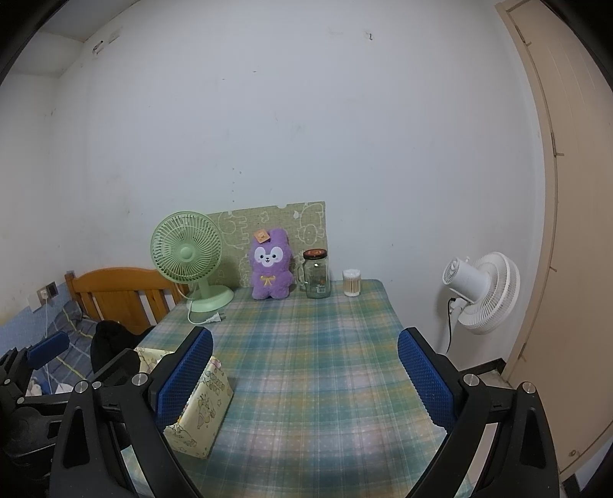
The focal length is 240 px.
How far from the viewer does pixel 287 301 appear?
72.2 centimetres

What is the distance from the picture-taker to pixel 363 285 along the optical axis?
773 millimetres

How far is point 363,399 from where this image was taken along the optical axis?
35.0 centimetres

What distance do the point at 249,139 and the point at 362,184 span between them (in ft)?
1.306

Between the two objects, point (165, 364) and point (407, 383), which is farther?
point (407, 383)

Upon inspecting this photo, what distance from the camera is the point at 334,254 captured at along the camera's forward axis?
803 millimetres

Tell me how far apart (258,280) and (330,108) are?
1.986ft

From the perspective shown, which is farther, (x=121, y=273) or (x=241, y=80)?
(x=121, y=273)

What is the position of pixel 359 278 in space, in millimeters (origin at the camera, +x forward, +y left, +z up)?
(703, -166, -46)

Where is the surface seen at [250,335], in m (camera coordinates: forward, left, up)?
(0.568, 0.137, -0.181)

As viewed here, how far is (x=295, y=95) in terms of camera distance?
2.054 ft

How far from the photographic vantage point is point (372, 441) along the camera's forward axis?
26.8 cm

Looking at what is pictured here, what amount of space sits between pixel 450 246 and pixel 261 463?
88.2cm

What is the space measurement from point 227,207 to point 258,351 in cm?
49.4

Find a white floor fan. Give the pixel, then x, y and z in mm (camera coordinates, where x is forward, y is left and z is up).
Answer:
(482, 290), at (598, -574, -88)

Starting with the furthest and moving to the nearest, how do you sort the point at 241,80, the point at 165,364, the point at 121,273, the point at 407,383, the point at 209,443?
the point at 121,273, the point at 241,80, the point at 407,383, the point at 209,443, the point at 165,364

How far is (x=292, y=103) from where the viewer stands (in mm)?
637

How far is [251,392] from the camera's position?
1.277 ft
